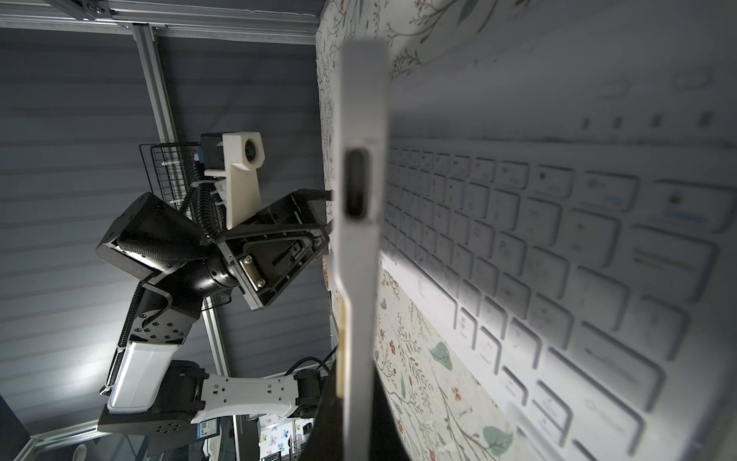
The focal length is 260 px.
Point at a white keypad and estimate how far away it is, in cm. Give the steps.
Position in the image: (589, 234)
Opposite edges: (583, 260), (594, 214)
Size in the image = sqrt((594 - 583)^2 + (260 - 214)^2) = 47 px
Physical size ≈ 1.4 cm
Depth = focal length * physical size / size in the image = 260 * 1.4 / 47 = 7.7 cm
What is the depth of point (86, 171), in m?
0.601
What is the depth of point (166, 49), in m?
0.577
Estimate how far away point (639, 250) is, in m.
0.070
